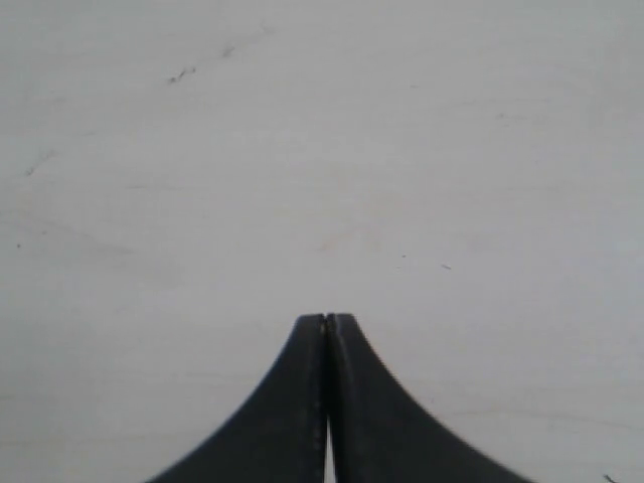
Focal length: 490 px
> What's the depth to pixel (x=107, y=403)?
19.7 centimeters
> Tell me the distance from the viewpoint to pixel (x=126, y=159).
23.1 centimeters
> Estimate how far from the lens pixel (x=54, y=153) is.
23.4 centimeters
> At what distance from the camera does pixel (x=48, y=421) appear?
19.6 centimeters
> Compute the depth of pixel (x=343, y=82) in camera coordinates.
23.7 centimeters
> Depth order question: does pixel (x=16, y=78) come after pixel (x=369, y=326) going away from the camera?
Yes
